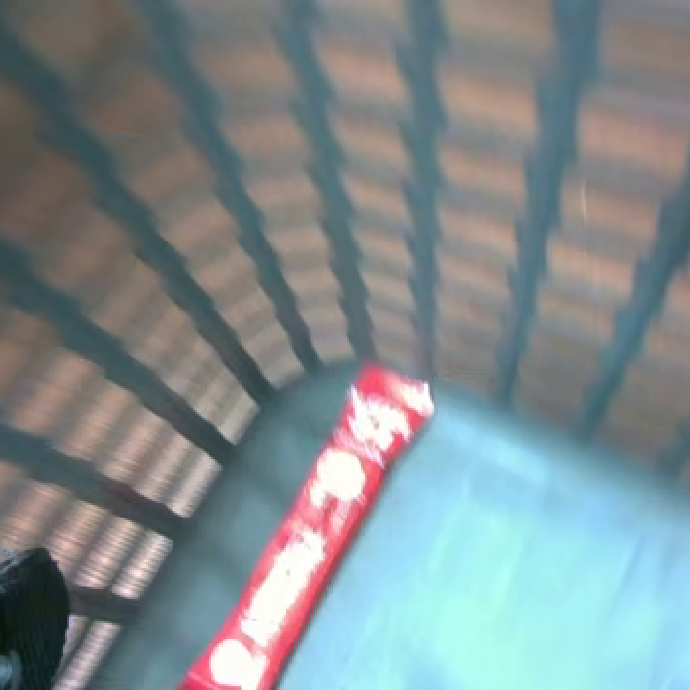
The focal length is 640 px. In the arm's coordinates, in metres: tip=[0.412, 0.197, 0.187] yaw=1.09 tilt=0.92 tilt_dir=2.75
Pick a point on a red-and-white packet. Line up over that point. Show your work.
Red-and-white packet: pixel (231, 677)
Going straight down, the gripper lands at: (447, 635)
Offset right in the picture: about -0.083 m
Offset up in the picture: about -0.016 m
Picture right, in the arm's axes = (cos(yaw), sin(yaw)) = (cos(1.09), sin(1.09)) = (0.462, 0.887)
Picture up, in the arm's axes = (-sin(yaw), cos(yaw)) = (-0.887, 0.462)
Move = offset right * picture right + offset up * picture up = -0.083 * (0.462, 0.887) + (-0.016) * (-0.887, 0.462) = (-0.024, -0.081) m
New position = tip + move = (0.412, 0.197) + (-0.024, -0.081) = (0.388, 0.116) m
Length of the move = sqrt((-0.024)^2 + (-0.081)^2) = 0.084 m
Lined up before the move (within 0.02 m)? 0.084 >= 0.02, so no
